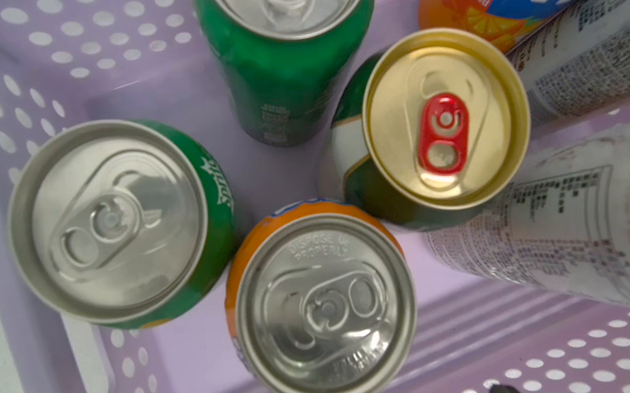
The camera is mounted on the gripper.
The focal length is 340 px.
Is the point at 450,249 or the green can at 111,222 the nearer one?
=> The green can at 111,222
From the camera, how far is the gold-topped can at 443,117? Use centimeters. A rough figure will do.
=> 11 cm
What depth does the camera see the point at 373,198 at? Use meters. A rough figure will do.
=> 0.12 m
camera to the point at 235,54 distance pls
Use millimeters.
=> 113 mm
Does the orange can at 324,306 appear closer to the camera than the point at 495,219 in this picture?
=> Yep
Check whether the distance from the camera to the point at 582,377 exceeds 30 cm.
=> Nope
